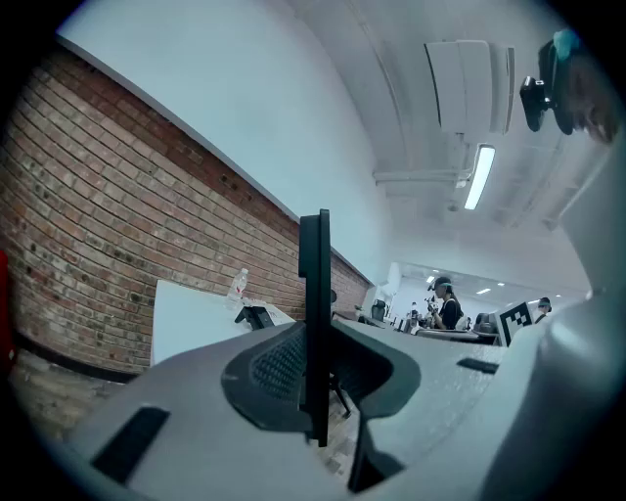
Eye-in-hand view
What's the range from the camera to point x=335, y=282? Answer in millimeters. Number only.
1911
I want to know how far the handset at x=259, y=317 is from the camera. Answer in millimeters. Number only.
579
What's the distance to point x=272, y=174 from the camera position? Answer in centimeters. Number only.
79.6
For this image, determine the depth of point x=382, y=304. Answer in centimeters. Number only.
322.3
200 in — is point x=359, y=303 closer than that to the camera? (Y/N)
Y.
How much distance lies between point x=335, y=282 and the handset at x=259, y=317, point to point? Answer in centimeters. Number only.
143.2
